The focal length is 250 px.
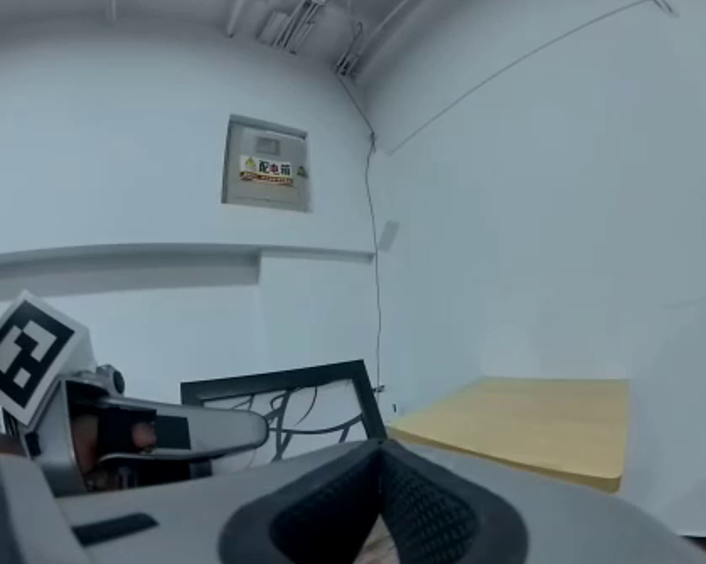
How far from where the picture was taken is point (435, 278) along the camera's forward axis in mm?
1253

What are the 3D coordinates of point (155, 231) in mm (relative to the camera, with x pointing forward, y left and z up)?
(938, 819, 229)

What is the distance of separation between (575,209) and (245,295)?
1.440 metres

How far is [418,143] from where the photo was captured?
1361 millimetres

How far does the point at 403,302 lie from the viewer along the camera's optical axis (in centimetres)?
143.5

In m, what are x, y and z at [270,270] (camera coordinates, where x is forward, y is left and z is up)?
(1.205, 0.394, 0.060)

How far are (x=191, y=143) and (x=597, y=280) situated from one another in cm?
178.8

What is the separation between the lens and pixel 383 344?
4.735ft

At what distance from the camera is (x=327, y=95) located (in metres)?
1.596

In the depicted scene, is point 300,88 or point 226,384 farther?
point 300,88

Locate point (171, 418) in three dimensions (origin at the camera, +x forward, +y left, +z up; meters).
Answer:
(0.115, 0.104, -0.072)

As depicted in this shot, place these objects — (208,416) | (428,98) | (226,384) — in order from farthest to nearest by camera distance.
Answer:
(428,98)
(226,384)
(208,416)

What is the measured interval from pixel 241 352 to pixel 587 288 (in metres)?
1.448

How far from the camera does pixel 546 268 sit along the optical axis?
802mm

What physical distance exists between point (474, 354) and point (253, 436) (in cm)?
112.3

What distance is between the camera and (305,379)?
7.14 inches

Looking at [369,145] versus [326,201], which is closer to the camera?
[326,201]

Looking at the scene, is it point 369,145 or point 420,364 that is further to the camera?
point 369,145

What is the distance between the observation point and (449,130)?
1.190m

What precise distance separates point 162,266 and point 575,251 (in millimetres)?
1680

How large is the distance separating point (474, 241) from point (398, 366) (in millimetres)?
834

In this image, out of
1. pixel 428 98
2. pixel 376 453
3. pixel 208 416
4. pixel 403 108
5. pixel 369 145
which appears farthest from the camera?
pixel 369 145

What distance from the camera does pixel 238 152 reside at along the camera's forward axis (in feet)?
4.062
